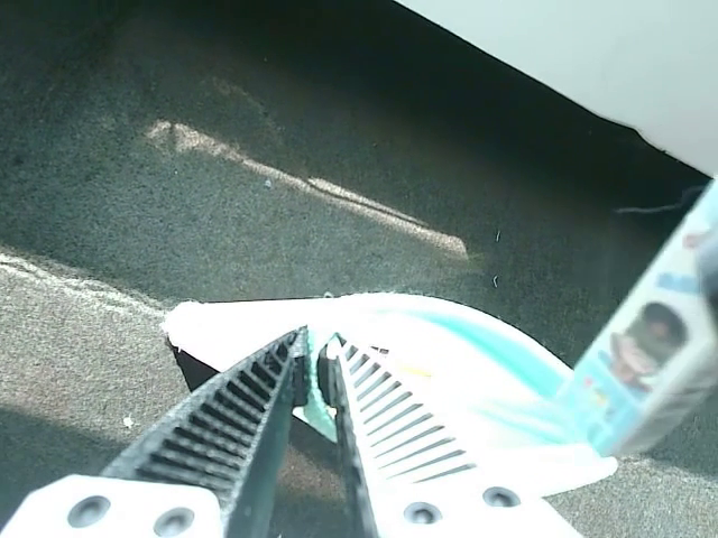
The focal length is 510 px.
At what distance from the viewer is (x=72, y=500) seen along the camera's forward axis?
0.239ft

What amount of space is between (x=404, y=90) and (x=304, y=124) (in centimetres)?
8.0

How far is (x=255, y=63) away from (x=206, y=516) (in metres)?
0.326

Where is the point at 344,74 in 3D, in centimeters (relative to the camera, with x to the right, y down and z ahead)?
(-0.9, -14.6, 35.5)

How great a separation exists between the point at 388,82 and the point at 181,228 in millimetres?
178

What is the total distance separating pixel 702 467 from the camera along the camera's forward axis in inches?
14.69

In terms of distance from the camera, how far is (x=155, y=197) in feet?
1.011

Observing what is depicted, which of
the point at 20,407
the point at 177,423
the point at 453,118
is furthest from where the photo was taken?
the point at 453,118

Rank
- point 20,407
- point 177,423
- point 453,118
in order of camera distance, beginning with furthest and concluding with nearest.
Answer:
1. point 453,118
2. point 20,407
3. point 177,423

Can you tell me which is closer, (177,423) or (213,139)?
(177,423)

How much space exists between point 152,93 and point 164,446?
0.289 meters

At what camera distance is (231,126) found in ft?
1.077

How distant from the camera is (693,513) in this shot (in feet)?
1.188

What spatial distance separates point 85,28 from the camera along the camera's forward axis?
0.315 m

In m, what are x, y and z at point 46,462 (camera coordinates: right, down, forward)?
(-0.165, 0.094, 0.268)

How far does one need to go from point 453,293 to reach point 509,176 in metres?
0.103

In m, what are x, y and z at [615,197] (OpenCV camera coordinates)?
(0.199, -0.067, 0.395)

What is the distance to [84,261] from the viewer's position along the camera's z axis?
29.1 centimetres

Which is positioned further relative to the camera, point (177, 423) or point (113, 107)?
point (113, 107)

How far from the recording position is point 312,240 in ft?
1.075

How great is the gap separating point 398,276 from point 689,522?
275mm

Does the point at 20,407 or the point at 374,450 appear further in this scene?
the point at 20,407

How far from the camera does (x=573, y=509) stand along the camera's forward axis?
1.110 ft
